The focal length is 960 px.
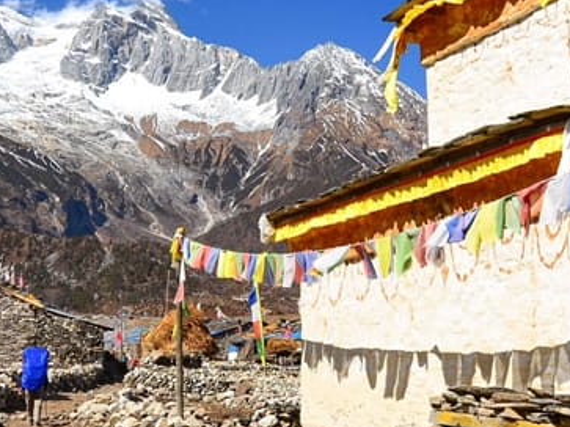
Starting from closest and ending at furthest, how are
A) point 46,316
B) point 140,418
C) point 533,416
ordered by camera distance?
point 533,416
point 140,418
point 46,316

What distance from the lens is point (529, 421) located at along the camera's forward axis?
7.18 metres

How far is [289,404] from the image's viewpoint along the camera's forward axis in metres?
22.7

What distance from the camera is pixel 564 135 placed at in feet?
29.6

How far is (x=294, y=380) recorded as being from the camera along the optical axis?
2906 cm

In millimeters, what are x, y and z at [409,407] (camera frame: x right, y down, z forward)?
(1609, 2501, 12674)

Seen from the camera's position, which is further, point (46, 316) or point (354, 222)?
point (46, 316)

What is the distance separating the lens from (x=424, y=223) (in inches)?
470

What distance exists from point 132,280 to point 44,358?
45.1 meters

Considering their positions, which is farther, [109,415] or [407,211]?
[109,415]

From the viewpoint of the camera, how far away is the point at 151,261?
76.3m

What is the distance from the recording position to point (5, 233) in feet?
252

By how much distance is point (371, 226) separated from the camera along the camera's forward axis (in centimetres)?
1342

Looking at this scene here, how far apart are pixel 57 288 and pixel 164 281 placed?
7.95 m

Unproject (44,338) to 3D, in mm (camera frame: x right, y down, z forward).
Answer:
(-9821, 5066, 39766)

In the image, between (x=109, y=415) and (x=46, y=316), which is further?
(x=46, y=316)

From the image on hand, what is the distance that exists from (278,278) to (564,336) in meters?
5.99

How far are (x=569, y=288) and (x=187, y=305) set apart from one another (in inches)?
1584

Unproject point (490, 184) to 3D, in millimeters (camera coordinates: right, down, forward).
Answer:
(2243, -324, 10520)

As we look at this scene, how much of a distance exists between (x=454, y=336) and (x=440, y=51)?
14.7 feet

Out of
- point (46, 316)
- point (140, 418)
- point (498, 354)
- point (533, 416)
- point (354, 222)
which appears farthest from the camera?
point (46, 316)

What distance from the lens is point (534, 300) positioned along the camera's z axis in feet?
32.5

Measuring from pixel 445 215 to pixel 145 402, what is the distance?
46.5ft
